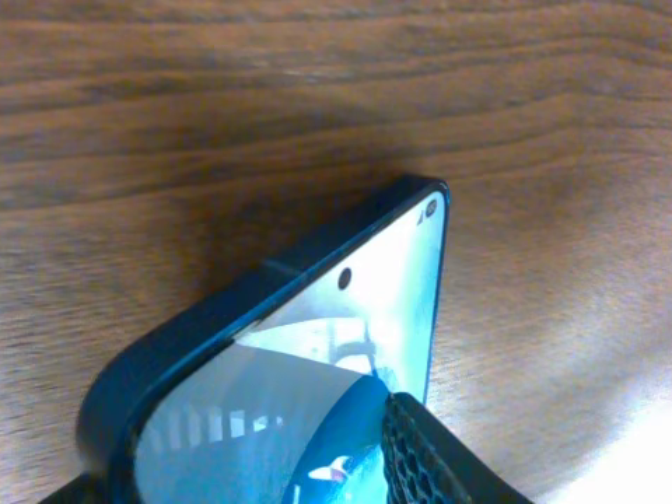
Judge whether point (41, 283) lies more than 0.04 metres away from the camera. yes
Estimate the distance that separates point (144, 228) and point (480, 437). (Unit: m) No need to be exact. Number only. 0.13
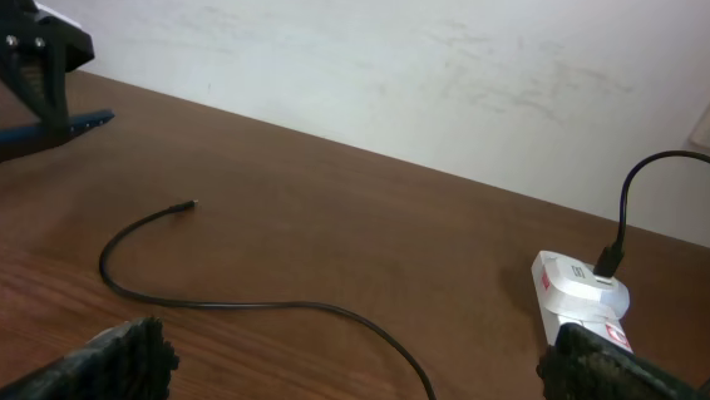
Judge whether point (333, 330) lies more than 0.4 metres away from the camera. no
Estimate the distance that separates point (361, 72) and point (678, 82). (Unit: m) No need to be exact. Number only. 0.41
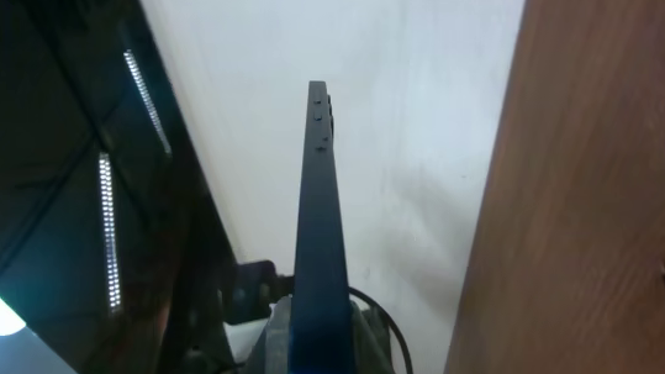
Judge whether point (388, 280) lies more than 0.3 metres away from the camera. yes
Estimate the distance that separates point (416, 259) and point (276, 37). (Unit: m) No need to be exact. Number only. 0.44
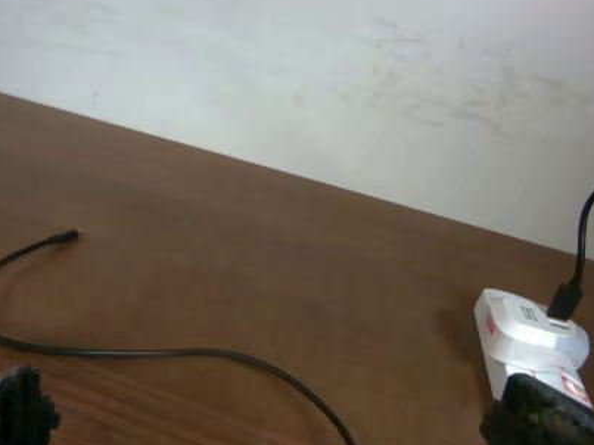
Judge whether point (134, 358) lies more than 0.2 metres away from the camera. yes
Estimate the distance that separates point (376, 177) and point (134, 358). (Unit: m) No need to be exact. Number only. 0.41
